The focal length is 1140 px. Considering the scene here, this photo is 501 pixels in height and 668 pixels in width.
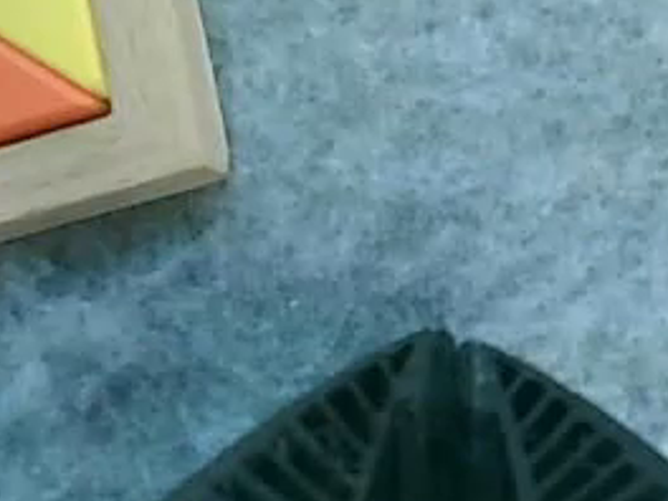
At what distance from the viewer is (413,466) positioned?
11.6cm

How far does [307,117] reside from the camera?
146 mm

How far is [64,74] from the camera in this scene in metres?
0.14

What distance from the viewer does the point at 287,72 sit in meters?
0.15

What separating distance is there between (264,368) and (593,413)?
49mm

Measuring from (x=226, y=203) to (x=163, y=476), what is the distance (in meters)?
0.03

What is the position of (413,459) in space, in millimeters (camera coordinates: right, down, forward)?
(8, 21, 116)

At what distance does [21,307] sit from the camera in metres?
0.15

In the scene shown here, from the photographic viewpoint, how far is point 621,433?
10.6cm

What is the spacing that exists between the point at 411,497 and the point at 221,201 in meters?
0.05

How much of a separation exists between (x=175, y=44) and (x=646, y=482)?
7.7 cm

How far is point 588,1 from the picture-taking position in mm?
136

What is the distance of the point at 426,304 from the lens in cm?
14.0

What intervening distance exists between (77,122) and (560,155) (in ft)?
0.19

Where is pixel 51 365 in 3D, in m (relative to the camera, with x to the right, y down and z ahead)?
(-0.035, 0.014, 0.153)

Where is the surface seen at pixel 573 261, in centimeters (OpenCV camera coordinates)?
(2.9, 0.2, 13.5)

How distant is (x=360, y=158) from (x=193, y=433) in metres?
0.04

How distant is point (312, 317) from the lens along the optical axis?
0.14 meters
